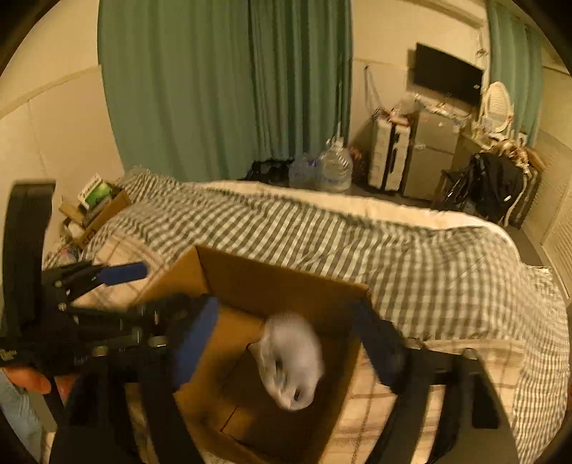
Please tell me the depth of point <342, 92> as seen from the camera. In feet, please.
5.4ft
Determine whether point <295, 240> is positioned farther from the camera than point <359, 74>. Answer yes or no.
No
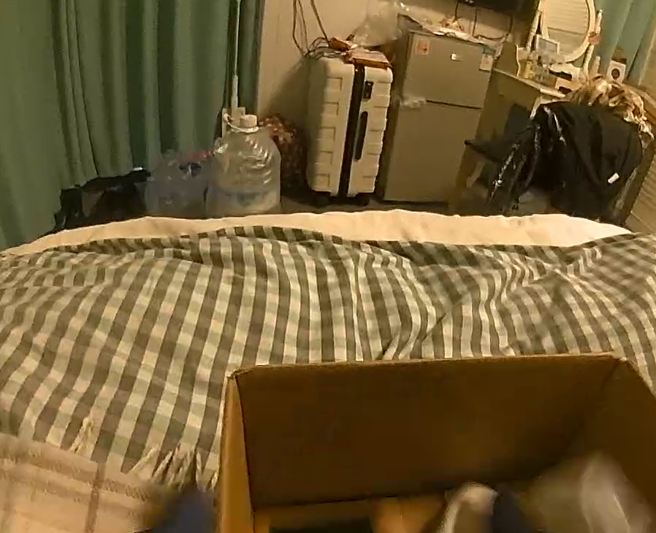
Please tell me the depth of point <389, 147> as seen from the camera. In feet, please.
6.2ft
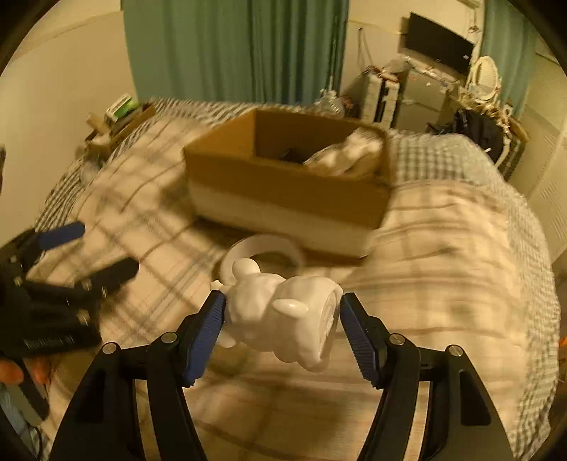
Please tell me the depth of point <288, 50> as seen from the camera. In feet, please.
5.2ft
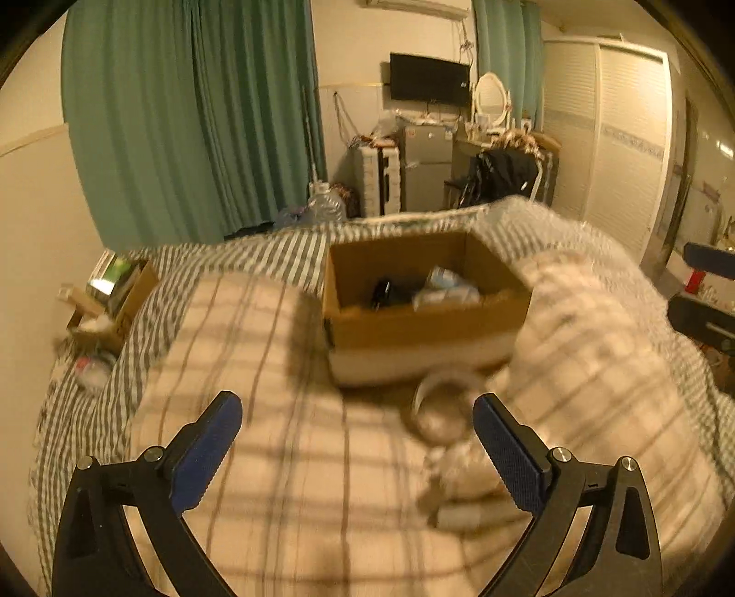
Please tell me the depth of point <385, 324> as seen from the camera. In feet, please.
0.8ft
